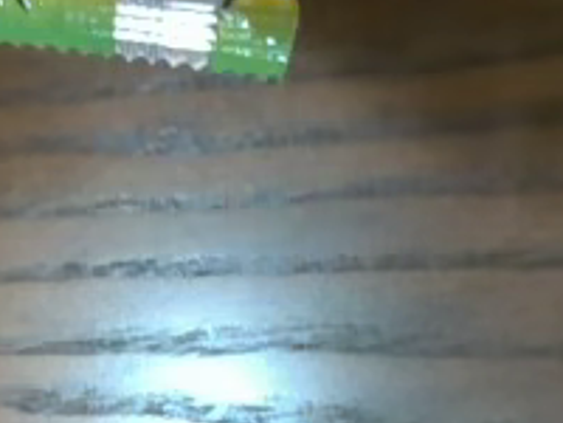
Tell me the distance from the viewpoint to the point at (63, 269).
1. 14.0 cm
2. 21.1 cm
1
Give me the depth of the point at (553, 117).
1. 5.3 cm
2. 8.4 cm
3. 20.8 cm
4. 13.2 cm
4
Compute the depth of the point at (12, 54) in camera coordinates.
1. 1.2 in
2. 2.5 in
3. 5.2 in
3
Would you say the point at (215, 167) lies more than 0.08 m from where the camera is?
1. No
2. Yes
2
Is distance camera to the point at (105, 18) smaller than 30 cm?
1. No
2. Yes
2
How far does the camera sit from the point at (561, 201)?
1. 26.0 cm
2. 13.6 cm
2
